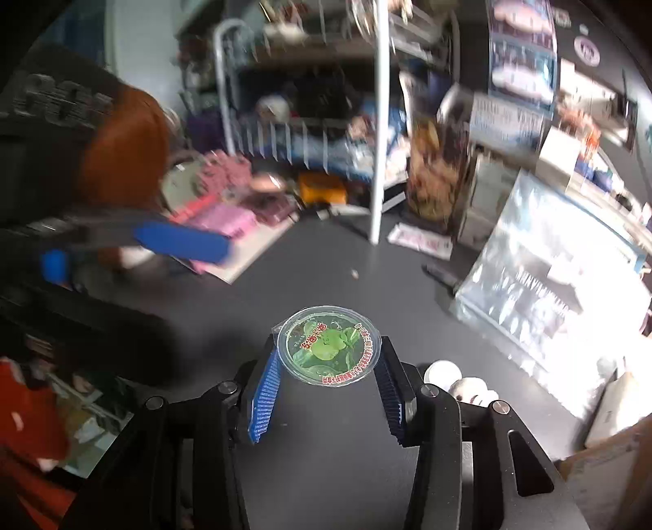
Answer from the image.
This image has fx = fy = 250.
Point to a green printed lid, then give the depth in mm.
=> <329, 345>, 108 mm
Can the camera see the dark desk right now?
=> yep
